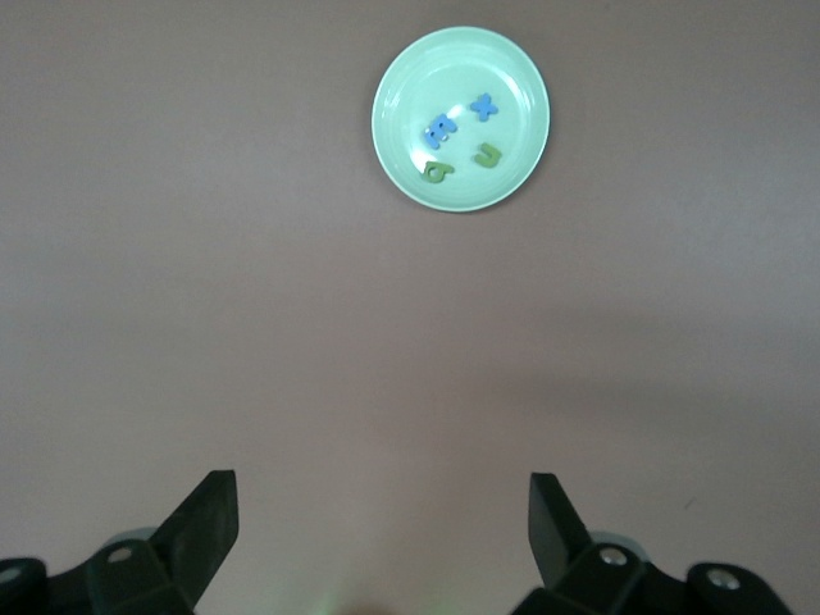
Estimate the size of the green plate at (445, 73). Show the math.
Real size ≈ 19.9 cm
Edge pixels: (395, 184), (525, 54)
Apparent size = √((525 - 395)² + (184 - 54)²) = 184 px
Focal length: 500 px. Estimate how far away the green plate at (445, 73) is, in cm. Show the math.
Depth = focal length · real size / apparent size = 500 · 19.9 / 184 = 54.1 cm
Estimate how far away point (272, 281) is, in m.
0.63
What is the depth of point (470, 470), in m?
0.65
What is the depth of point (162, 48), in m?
0.60
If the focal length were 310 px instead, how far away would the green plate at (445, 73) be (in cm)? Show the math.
Depth = focal length · real size / apparent size = 310 · 19.9 / 184 = 33.5 cm
